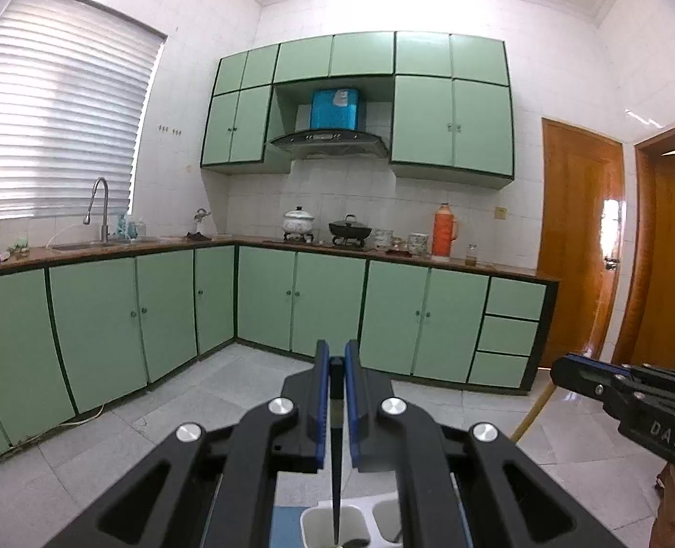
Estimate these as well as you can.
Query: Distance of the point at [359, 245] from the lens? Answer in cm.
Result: 204.0
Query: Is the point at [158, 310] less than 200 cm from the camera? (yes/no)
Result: yes
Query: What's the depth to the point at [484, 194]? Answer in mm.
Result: 1974
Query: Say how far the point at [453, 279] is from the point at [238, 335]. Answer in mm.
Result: 1576
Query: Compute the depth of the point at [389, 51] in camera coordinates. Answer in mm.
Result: 1591
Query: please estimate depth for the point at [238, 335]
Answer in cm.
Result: 213.7
